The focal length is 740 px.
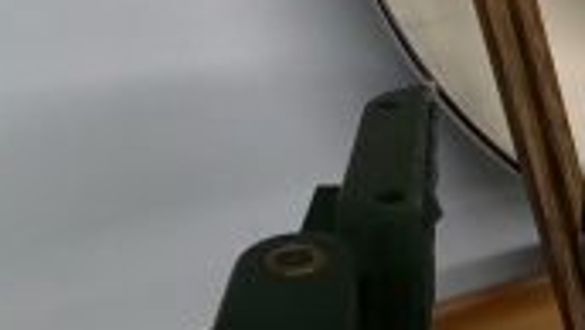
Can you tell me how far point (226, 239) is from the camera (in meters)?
0.161

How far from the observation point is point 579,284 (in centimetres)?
10.0

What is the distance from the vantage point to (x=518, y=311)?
0.535 feet

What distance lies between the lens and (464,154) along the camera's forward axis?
0.572 ft

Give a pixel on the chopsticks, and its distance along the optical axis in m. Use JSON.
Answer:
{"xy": [542, 147], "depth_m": 0.101}

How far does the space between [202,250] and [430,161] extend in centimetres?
7.8

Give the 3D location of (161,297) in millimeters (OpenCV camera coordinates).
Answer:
(-25, 26, 157)

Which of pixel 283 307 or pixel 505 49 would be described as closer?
pixel 283 307

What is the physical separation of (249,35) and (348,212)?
98mm

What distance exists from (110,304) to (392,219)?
3.57 inches

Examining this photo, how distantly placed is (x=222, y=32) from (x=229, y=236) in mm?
45

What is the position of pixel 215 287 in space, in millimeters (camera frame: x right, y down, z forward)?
(-15, 25, 159)

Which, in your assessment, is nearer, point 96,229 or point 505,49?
point 505,49

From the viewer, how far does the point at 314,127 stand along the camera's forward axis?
0.169 m

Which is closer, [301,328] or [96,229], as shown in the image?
[301,328]

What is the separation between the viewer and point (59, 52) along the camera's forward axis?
163mm

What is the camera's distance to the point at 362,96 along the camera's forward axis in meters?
0.173

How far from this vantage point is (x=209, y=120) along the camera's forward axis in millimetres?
166
